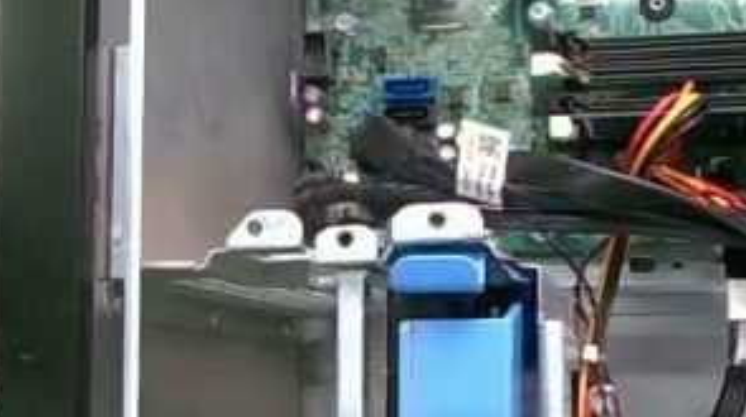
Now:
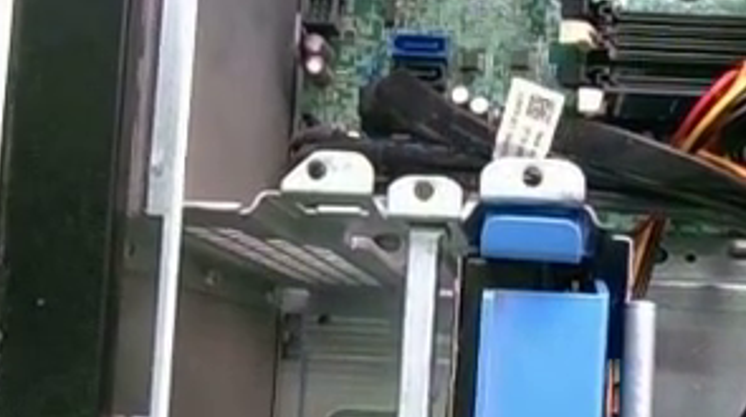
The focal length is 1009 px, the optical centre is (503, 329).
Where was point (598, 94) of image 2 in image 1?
[566, 121]
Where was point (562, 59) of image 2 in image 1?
[539, 89]
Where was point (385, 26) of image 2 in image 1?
[378, 72]
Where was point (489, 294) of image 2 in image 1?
[405, 325]
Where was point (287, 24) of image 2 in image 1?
[284, 81]
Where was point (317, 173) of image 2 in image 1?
[255, 230]
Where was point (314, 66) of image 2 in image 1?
[313, 116]
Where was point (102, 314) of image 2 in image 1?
[75, 365]
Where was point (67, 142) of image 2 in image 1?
[39, 224]
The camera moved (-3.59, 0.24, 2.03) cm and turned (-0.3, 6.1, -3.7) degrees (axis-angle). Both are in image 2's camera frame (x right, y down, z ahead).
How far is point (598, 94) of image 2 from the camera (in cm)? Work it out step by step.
In image 1: (566, 121)
Lens distortion: small
With the camera's turn undone = (566, 121) rotated by (0.3, -6.1, 3.7) degrees = (472, 117)
Parallax in x = 472 − 598 = -126 px
Pixels from centre = 472 − 503 = -31 px
Depth = (focal length × move right − pixels from centre × move ahead) ÷ parallax = (1009 × (-3.59) − (-31) × 2.03) ÷ (-126) = (-3622.31 − (-62.93)) ÷ (-126) = -3559.38 ÷ (-126) = 28.2 cm
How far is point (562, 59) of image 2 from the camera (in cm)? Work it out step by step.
In image 1: (539, 89)
Lens distortion: small
With the camera's turn undone = (539, 89) rotated by (0.3, -6.1, 3.7) degrees = (447, 83)
Parallax in x = 447 − 562 = -115 px
Pixels from centre = 447 − 503 = -56 px
Depth = (focal length × move right − pixels from centre × move ahead) ÷ parallax = (1009 × (-3.59) − (-56) × 2.03) ÷ (-115) = (-3622.31 − (-113.68)) ÷ (-115) = -3508.63 ÷ (-115) = 30.5 cm
